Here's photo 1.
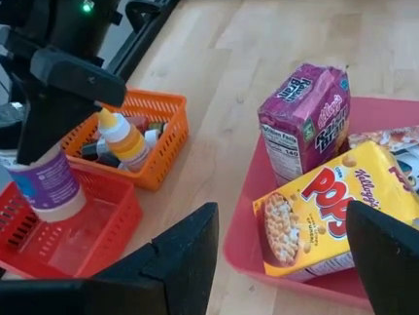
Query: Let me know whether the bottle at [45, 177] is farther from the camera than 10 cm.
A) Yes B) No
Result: A
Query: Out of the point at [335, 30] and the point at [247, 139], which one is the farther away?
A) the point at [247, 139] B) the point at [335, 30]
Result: B
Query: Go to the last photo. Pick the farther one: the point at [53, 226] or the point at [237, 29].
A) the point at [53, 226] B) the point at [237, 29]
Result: B
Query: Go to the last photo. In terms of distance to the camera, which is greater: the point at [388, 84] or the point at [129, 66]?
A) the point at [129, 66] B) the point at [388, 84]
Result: A
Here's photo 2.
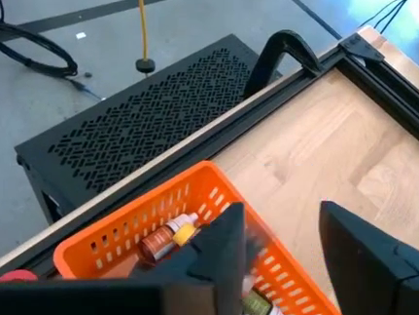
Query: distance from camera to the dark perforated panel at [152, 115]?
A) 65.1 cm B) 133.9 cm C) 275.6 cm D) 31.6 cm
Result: A
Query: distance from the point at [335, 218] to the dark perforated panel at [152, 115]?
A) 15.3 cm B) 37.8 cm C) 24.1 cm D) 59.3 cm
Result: D
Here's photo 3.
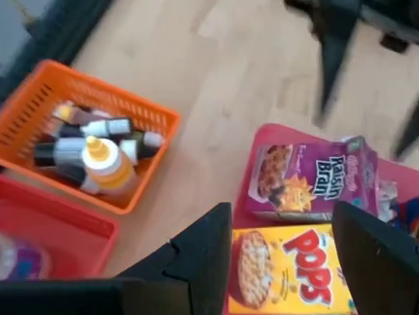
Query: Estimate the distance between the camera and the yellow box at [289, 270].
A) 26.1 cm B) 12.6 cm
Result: A
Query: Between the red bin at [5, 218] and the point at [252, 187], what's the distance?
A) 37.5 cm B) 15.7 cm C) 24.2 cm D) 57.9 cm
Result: C
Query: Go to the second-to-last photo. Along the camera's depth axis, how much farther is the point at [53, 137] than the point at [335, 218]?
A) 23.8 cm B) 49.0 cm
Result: B
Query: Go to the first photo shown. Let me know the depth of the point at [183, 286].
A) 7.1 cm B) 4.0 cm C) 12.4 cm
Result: A
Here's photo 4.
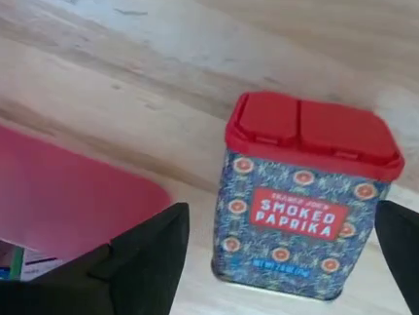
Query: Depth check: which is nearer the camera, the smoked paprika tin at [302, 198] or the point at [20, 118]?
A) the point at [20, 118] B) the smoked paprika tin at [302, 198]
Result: B
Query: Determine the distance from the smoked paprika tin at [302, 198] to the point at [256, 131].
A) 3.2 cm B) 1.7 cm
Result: A
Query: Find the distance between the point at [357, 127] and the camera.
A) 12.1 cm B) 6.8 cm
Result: A
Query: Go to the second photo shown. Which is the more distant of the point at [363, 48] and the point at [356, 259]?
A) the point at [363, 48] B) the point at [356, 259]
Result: A
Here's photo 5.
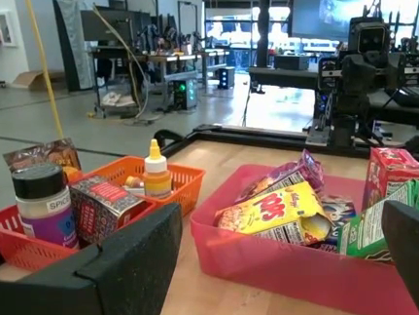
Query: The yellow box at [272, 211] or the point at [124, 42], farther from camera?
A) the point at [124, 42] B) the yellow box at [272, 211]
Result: A
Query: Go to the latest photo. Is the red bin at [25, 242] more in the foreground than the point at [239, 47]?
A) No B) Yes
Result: B
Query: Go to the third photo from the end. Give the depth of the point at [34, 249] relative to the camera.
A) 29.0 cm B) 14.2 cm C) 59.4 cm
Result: A
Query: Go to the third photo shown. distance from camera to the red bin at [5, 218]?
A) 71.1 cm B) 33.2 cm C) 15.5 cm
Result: B
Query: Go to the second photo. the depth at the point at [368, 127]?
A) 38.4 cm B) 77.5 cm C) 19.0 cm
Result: A
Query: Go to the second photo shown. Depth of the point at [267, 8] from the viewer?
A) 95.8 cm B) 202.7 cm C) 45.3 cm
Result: B
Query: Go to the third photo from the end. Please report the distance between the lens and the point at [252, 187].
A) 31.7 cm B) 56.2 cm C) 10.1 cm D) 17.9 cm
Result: A
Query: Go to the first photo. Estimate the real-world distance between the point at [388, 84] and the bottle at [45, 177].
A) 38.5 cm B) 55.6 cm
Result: A
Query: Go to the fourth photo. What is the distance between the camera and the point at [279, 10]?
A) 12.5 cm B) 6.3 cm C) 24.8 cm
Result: A
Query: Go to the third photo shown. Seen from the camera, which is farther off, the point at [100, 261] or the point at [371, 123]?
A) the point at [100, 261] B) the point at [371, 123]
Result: B
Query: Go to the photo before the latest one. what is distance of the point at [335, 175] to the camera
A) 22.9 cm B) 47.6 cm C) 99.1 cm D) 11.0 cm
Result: D
